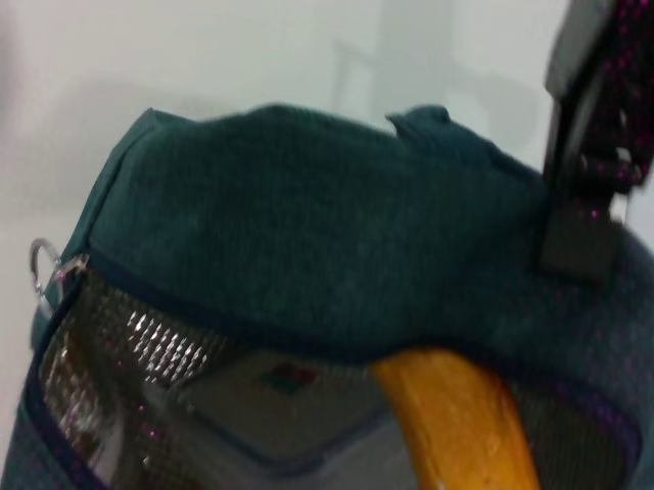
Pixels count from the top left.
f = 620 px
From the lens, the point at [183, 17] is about 14.8 inches away.
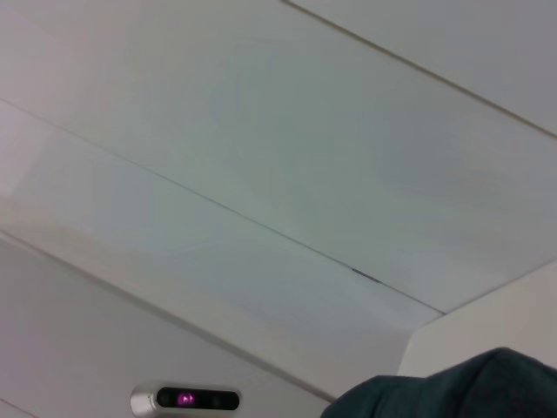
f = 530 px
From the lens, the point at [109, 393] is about 50.8 inches away.
